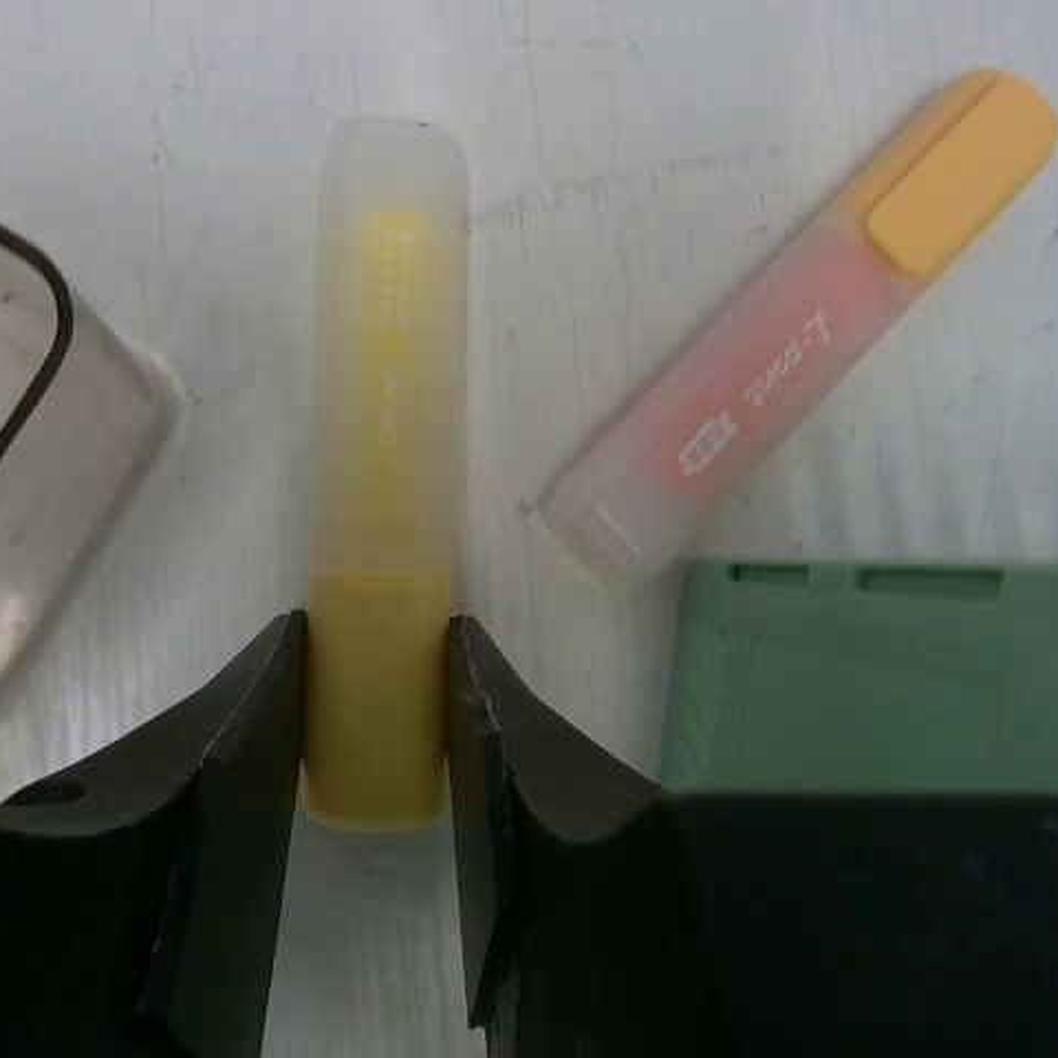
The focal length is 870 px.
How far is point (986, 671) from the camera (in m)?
0.09
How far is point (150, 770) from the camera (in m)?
0.08
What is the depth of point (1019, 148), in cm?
15.1
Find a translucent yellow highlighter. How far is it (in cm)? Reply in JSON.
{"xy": [391, 375], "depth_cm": 14.1}
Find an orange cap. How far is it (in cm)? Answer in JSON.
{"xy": [966, 173], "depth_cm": 15.0}
